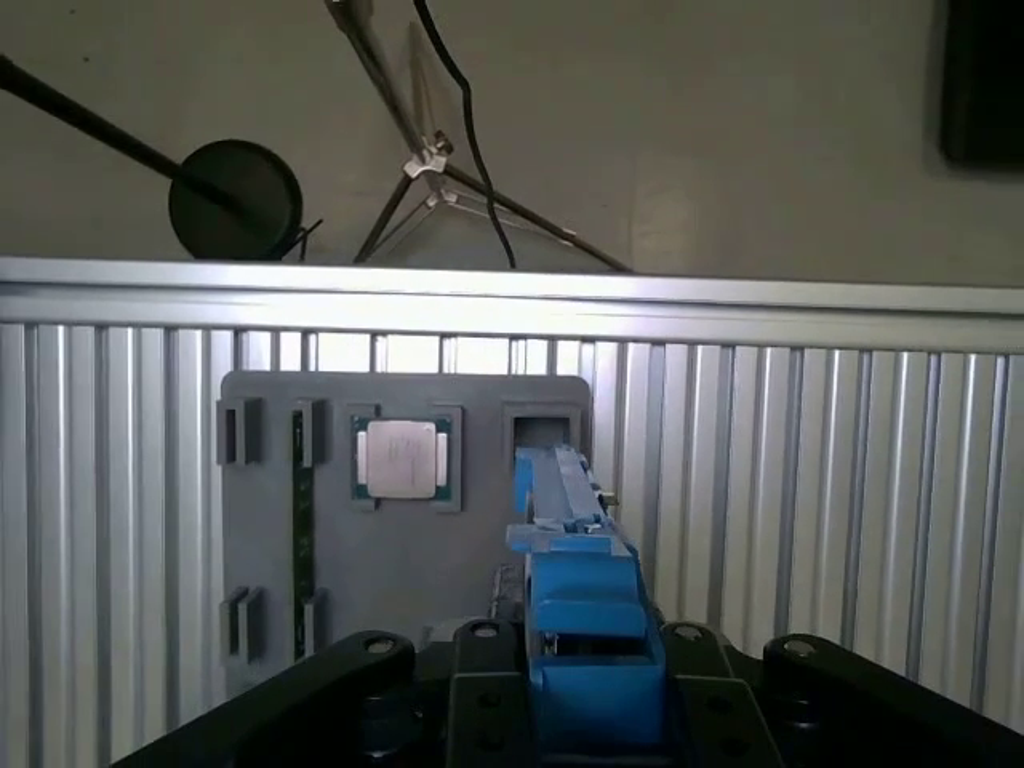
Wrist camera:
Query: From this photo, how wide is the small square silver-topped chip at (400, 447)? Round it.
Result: 4 centimetres
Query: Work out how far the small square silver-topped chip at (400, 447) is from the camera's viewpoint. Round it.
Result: 34 centimetres
